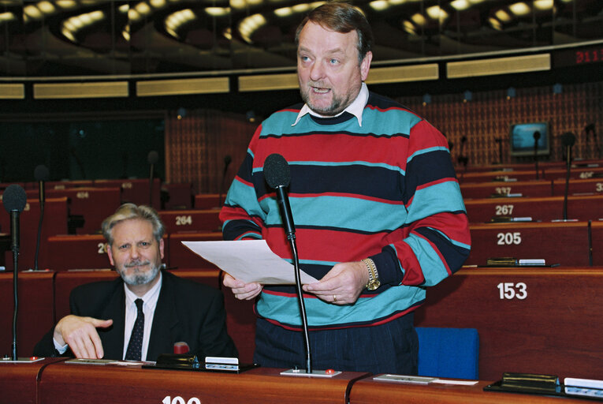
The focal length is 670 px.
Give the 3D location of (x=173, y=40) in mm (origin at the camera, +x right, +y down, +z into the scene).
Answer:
(-2929, -3697, 15258)

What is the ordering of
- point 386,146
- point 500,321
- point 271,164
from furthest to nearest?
point 500,321 > point 386,146 > point 271,164

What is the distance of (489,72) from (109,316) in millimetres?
12159

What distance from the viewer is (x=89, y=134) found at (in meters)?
16.5

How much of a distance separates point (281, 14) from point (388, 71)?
9.39ft

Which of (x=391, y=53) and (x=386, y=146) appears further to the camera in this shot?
(x=391, y=53)

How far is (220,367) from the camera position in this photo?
4.58 ft

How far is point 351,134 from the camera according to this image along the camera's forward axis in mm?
1717

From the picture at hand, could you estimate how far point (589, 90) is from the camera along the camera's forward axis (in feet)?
49.2

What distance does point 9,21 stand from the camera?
1511cm

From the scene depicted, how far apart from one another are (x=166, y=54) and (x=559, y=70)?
8.43 metres

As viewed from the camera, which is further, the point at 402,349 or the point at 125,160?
the point at 125,160

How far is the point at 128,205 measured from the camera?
3088mm

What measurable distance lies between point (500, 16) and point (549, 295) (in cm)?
1219

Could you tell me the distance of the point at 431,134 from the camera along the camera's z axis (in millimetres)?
1676

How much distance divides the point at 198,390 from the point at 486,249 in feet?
9.91

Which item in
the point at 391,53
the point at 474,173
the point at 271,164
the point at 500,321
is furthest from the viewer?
the point at 391,53

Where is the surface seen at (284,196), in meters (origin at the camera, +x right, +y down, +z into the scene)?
(-0.04, -0.01, 1.38)

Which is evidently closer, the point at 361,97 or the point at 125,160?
the point at 361,97

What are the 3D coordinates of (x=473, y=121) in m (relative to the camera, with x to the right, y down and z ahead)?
(4.10, -1.91, 15.89)

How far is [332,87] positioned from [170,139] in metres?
14.8

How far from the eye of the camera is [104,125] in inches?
651

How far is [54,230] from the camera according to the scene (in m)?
6.43
